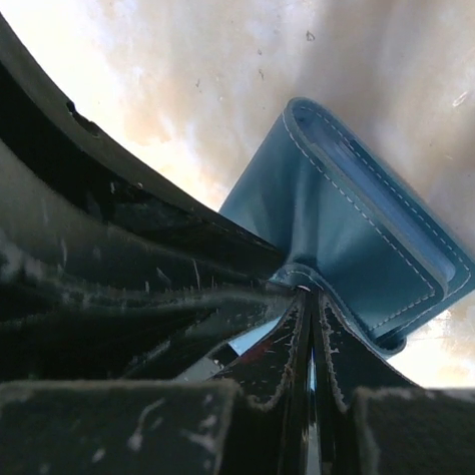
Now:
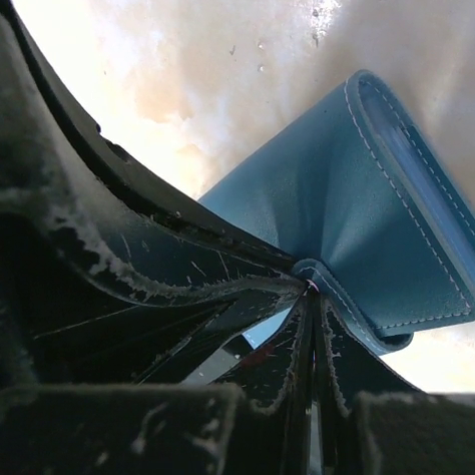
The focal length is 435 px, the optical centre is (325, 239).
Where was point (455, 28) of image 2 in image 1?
[366, 63]
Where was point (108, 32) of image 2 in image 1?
[101, 68]
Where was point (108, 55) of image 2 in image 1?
[101, 88]
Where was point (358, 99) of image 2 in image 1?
[288, 124]
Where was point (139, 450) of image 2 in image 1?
on the gripper
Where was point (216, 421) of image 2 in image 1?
on the gripper
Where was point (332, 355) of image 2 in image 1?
on the gripper
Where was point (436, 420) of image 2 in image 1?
on the gripper
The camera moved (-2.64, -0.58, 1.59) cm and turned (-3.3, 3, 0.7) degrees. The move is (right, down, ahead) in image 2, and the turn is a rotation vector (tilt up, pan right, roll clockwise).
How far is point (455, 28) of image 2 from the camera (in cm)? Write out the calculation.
Match in image 1: (366, 63)
Lens distortion: small
With the camera's turn undone = (366, 63) rotated by (3.3, -3, -0.7) degrees = (342, 33)
Disparity in x = 342 - 455 = -113 px
Pixels from centre = 342 - 325 = 17 px
Depth = (focal length × move right - pixels from centre × move ahead) / disparity = (435 × (-2.64) - 17 × 1.59) / (-113) = (-1148.4 - 27.03) / (-113) = -1175.43 / (-113) = 10.4 cm
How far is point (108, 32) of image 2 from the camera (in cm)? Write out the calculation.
Match in image 1: (101, 68)
Lens distortion: small
With the camera's turn undone = (101, 68) rotated by (3.3, -3, -0.7) degrees = (63, 36)
Disparity in x = 63 - 108 = -45 px
Pixels from centre = 63 - 325 = -262 px
Depth = (focal length × move right - pixels from centre × move ahead) / disparity = (435 × (-2.64) - (-262) × 1.59) / (-45) = (-1148.4 - (-416.58)) / (-45) = -731.82 / (-45) = 16.3 cm
